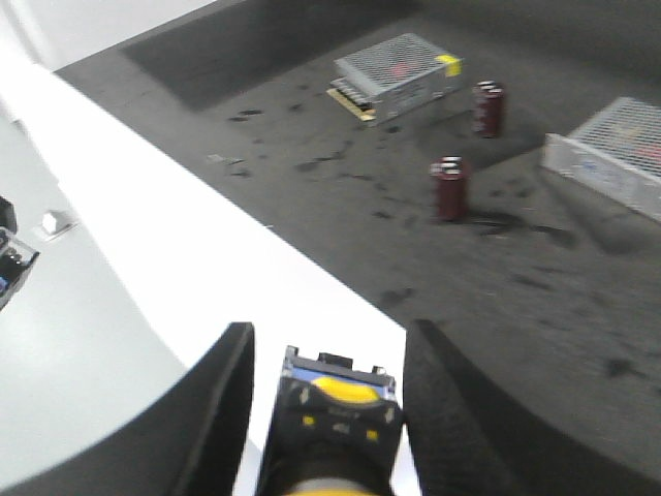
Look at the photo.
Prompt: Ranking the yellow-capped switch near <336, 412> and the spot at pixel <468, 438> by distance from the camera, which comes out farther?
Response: the yellow-capped switch near <336, 412>

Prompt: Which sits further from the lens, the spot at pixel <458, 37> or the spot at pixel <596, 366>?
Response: the spot at pixel <458, 37>

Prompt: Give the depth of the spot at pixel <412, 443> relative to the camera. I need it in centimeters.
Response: 11.0 centimetres

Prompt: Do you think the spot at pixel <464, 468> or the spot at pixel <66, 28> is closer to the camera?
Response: the spot at pixel <464, 468>

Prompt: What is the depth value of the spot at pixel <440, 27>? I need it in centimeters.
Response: 74.0 centimetres

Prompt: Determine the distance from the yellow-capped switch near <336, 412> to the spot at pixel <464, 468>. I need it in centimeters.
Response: 3.5 centimetres

